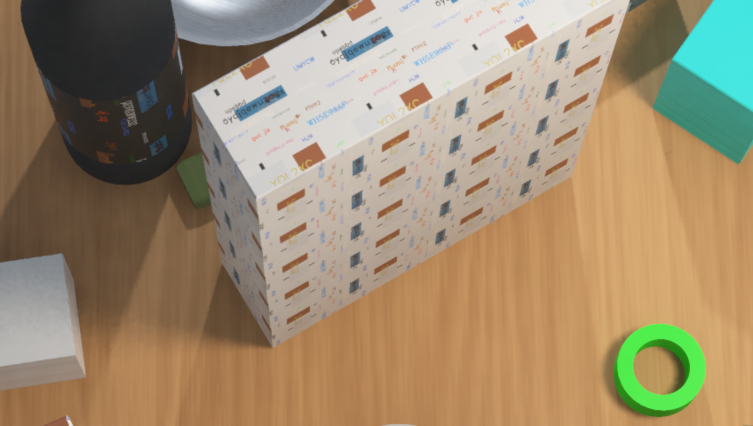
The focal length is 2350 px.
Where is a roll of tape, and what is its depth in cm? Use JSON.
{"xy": [669, 342], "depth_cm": 132.2}
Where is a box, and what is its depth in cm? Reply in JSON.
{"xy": [392, 140], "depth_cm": 108.5}
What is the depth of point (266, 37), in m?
1.33
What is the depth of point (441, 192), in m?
1.23
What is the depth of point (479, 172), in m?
1.23
